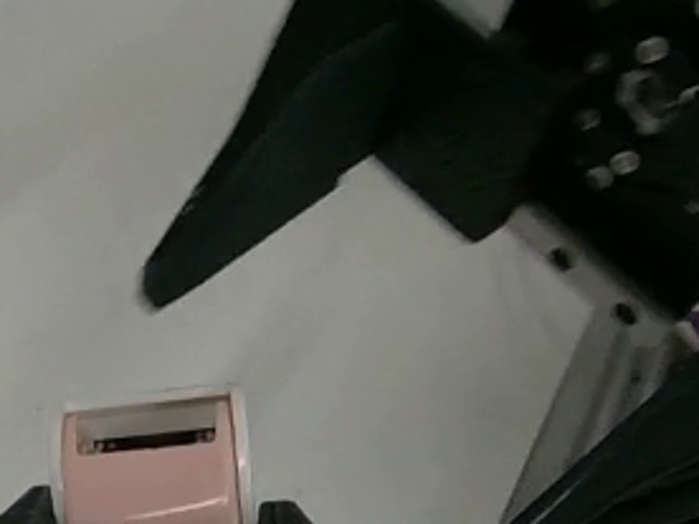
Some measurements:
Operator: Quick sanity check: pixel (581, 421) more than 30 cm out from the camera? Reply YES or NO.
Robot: YES
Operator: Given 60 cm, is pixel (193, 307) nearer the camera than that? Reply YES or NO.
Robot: YES
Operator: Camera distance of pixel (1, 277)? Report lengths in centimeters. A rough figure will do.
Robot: around 39 cm
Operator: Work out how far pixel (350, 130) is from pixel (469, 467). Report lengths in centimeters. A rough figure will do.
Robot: around 28 cm
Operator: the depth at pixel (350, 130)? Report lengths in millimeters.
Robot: around 242 mm
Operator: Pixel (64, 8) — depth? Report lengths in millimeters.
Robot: around 485 mm
